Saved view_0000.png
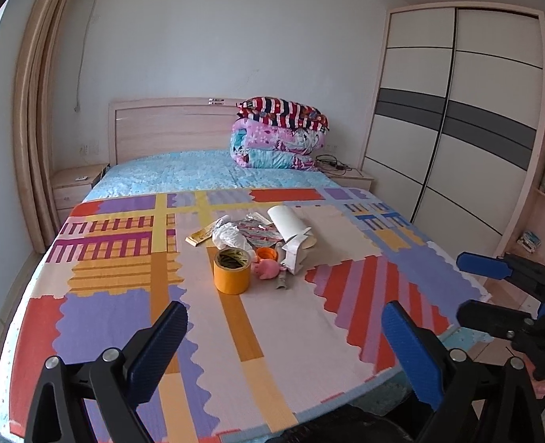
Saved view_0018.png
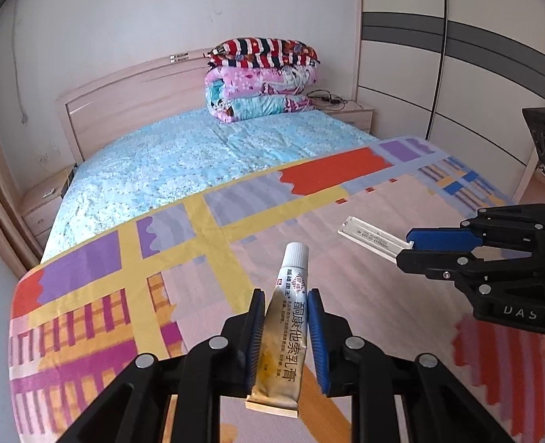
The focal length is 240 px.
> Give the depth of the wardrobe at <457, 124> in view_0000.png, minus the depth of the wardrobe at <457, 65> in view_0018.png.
32.2 centimeters
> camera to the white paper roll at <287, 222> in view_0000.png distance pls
41.1 centimeters
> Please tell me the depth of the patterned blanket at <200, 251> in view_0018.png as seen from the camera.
22.9 centimeters
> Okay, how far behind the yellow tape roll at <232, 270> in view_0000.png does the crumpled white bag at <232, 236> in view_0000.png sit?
8.0 centimeters
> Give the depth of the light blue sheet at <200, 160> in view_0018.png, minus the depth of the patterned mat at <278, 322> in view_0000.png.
67.9 centimeters
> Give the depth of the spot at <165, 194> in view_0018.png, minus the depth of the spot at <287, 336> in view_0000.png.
51.5 centimeters
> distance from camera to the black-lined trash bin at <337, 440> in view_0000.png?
26.2 centimeters
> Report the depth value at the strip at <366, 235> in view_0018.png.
17.6 centimeters
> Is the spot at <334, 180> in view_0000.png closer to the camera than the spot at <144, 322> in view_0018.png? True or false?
False
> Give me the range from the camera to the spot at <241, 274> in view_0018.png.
20.8 centimeters
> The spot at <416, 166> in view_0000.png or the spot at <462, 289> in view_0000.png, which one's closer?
The spot at <462, 289> in view_0000.png
